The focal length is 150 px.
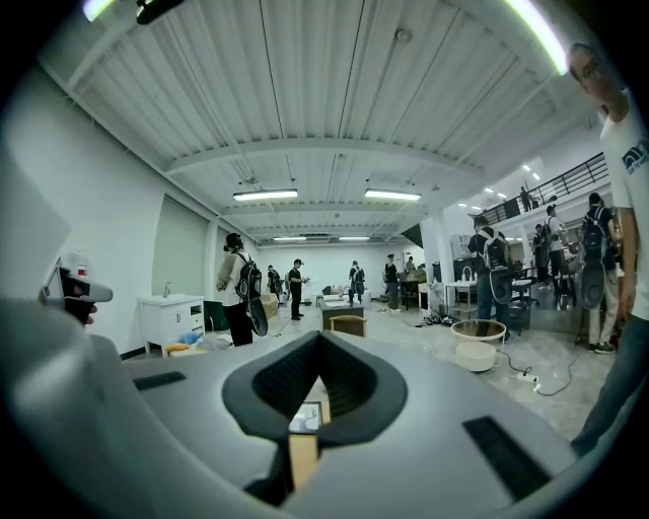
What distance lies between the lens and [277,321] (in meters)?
3.694

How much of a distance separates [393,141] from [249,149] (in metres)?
1.960

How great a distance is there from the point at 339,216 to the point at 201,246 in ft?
12.335

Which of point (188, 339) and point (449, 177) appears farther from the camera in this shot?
point (449, 177)

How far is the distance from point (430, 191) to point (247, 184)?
3.923 meters

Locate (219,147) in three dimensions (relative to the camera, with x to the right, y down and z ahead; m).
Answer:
(-1.439, -1.529, 1.647)

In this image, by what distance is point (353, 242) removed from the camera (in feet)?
17.510

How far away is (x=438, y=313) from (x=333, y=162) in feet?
13.111

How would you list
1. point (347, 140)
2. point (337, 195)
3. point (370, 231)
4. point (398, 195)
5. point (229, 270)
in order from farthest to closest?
1. point (370, 231)
2. point (337, 195)
3. point (398, 195)
4. point (347, 140)
5. point (229, 270)

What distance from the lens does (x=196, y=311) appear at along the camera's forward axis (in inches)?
84.98

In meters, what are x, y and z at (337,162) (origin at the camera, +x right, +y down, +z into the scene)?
(0.242, -1.519, 2.259)

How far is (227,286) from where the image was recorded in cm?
149.7

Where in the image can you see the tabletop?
[301, 459]

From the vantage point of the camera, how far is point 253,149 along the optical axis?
1.663 meters

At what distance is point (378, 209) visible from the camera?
12.120 ft

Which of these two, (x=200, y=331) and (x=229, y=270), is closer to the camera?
(x=229, y=270)

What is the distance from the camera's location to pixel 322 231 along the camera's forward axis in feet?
15.954

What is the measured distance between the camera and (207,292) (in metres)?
3.207
